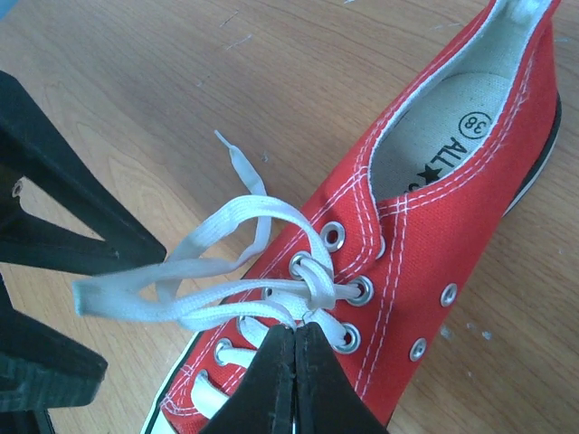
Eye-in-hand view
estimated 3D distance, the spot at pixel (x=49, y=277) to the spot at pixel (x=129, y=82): 16.5 cm
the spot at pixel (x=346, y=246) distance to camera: 10.9 cm
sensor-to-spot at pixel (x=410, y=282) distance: 11.0 cm
